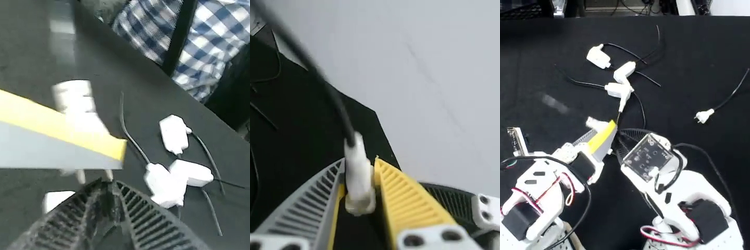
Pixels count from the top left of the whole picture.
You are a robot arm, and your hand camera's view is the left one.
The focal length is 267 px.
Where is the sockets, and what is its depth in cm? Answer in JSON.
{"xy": [174, 131], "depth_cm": 36.8}
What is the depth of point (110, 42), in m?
0.46
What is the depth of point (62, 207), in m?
0.10
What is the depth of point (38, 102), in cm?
33.8
